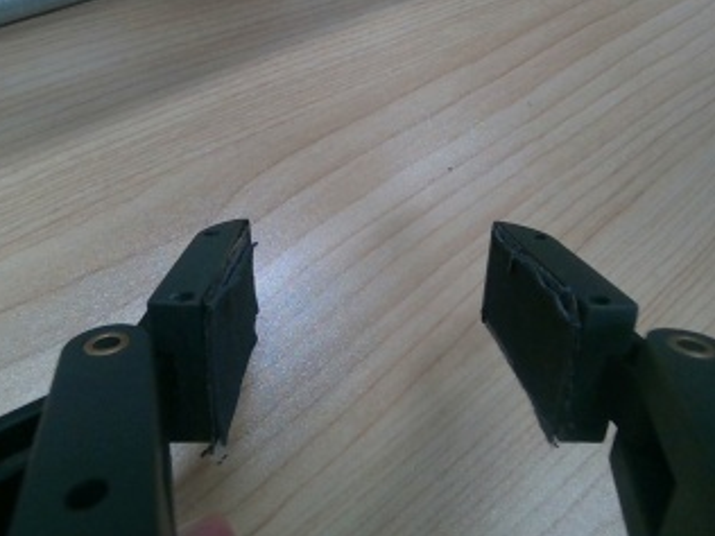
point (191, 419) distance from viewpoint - 8cm
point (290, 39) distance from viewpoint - 16cm
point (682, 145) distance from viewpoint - 19cm
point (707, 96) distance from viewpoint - 20cm
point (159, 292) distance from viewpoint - 7cm
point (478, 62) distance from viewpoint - 18cm
